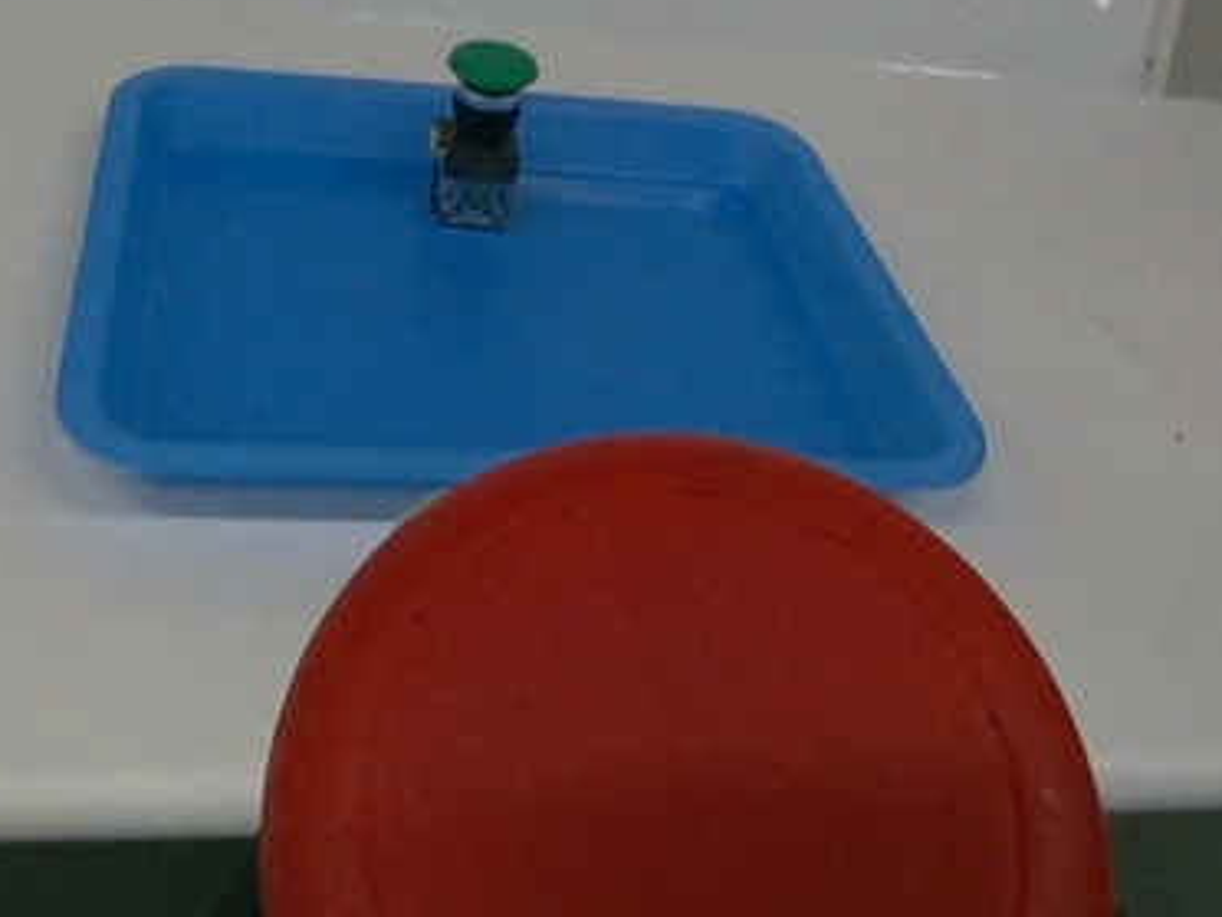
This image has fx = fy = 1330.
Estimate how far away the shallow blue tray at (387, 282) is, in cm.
52.0
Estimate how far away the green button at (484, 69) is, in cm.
54.1
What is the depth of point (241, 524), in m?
0.43
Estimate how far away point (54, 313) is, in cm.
49.9
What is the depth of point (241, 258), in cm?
53.7
